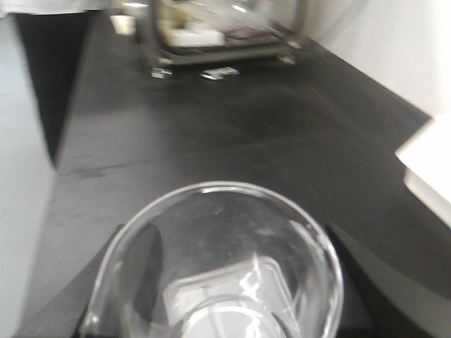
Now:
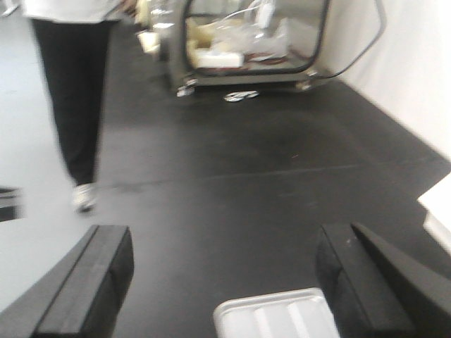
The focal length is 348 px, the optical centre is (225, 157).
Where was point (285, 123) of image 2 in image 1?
[264, 97]
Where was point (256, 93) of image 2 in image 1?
[237, 70]
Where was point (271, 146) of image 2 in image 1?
[248, 121]
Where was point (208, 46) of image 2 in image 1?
[185, 25]
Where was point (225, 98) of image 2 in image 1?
[203, 77]
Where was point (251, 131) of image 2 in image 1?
[228, 107]
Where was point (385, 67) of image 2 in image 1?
[370, 32]
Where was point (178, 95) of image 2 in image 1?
[153, 76]
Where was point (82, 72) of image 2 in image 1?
[67, 67]
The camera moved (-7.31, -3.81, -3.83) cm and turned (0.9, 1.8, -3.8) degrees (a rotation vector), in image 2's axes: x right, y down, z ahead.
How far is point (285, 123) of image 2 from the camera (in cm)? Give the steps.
Match in image 1: (264, 97)
Lens distortion: small
With the camera's turn undone = (264, 97) rotated by (-0.9, -1.8, 3.8) degrees = (257, 105)
Parallax in x = 257 - 285 = -28 px
Pixels from centre = 257 - 225 = 32 px
Depth = (focal length × move right - pixels from centre × move ahead) / parallax = (348 × (-7.31) - 32 × (-3.83)) / (-28) = (-2543.88 - (-122.56)) / (-28) = -2421.32 / (-28) = 86.5 cm
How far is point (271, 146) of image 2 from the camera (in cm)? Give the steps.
Match in image 1: (248, 121)
Lens distortion: small
With the camera's turn undone = (248, 121) rotated by (-0.9, -1.8, 3.8) degrees = (239, 128)
Parallax in x = 239 - 271 = -32 px
Pixels from centre = 239 - 225 = 14 px
Depth = (focal length × move right - pixels from centre × move ahead) / parallax = (348 × (-7.31) - 14 × (-3.83)) / (-32) = (-2543.88 - (-53.62)) / (-32) = -2490.26 / (-32) = 77.8 cm
